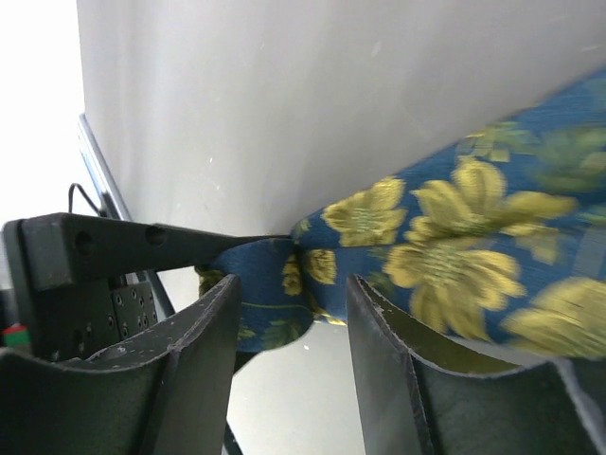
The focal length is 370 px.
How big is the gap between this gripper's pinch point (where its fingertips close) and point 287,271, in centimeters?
2.1

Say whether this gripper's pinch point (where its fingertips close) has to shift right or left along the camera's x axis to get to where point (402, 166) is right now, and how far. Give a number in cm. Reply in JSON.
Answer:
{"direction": "right", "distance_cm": 4.1}

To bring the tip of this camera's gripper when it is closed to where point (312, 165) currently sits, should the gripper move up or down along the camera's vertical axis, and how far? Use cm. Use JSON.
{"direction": "up", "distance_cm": 5.1}

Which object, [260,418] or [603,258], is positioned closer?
[603,258]

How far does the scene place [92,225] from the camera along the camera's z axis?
0.396ft

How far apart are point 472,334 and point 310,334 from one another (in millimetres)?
116

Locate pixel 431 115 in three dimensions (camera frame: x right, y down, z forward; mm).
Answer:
(43, -39, 124)

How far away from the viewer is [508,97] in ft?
0.341

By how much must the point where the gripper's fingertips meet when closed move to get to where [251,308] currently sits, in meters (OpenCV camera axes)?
(-0.018, 0.013, 0.009)

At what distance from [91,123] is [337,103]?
1.964ft

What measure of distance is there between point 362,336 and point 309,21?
0.133 meters

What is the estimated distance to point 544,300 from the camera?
3.64 inches

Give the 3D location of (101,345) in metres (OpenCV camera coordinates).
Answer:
(-0.077, 0.044, 0.141)

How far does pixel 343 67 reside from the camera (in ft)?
0.493

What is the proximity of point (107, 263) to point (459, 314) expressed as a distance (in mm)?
116

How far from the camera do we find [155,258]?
14.5 cm

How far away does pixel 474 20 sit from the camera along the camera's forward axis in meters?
0.107

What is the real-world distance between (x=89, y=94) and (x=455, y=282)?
64.8cm

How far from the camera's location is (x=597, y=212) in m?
0.085

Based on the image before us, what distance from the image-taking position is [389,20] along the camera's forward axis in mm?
129

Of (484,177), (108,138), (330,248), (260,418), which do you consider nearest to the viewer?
(484,177)

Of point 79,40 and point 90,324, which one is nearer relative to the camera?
point 90,324

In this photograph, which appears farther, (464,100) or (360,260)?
(360,260)

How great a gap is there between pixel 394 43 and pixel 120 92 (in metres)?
0.401

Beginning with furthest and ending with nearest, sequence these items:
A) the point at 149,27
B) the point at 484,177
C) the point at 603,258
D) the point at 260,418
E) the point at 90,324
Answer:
1. the point at 149,27
2. the point at 260,418
3. the point at 90,324
4. the point at 484,177
5. the point at 603,258

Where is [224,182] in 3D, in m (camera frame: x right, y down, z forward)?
(-0.054, -0.033, 0.257)

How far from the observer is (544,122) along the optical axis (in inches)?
3.67
